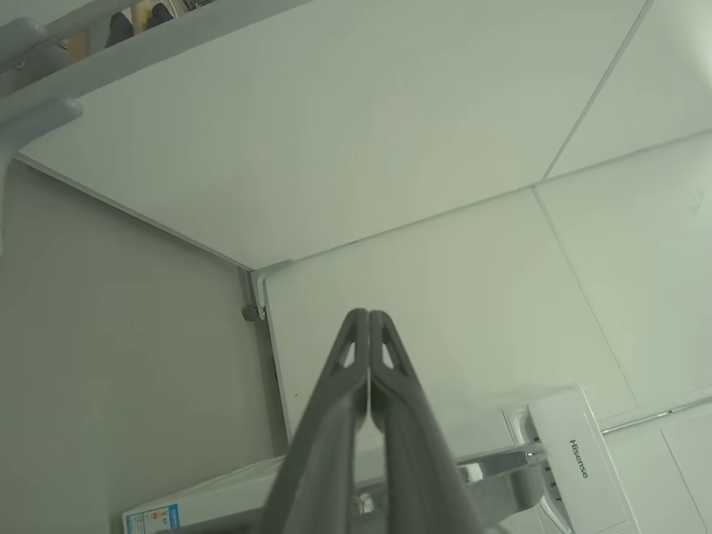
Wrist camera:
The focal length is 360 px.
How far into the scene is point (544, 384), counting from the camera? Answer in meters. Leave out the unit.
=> 0.71
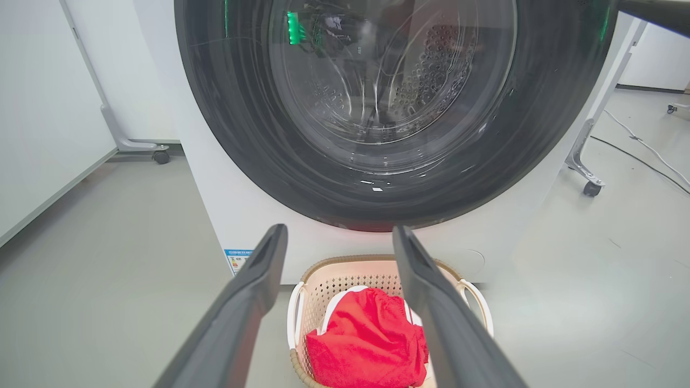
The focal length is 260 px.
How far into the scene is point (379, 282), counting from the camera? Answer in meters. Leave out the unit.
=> 0.52
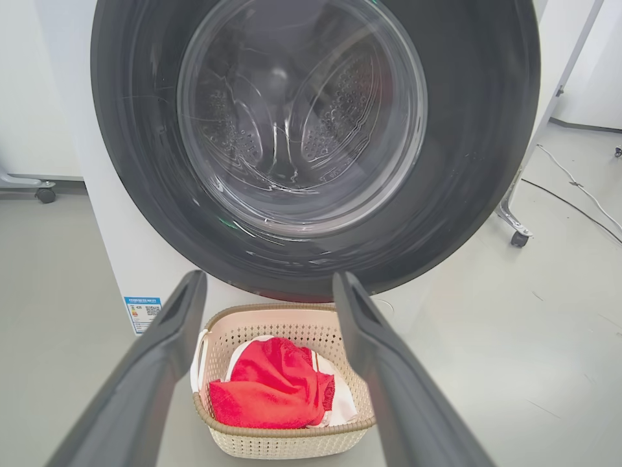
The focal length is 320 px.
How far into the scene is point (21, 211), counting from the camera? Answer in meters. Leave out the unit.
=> 0.98
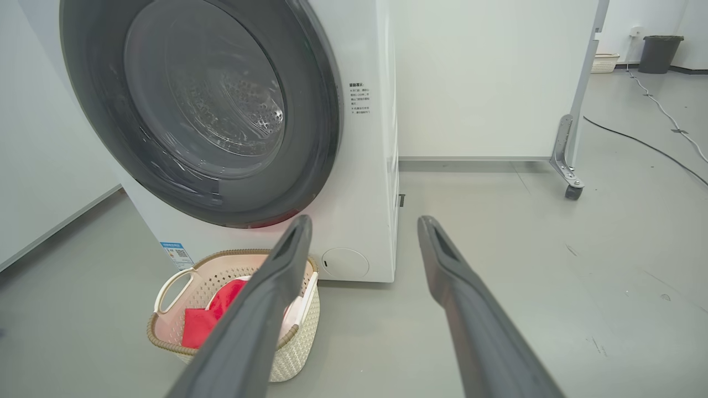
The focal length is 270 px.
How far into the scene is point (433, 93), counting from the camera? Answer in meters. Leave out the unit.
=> 0.90
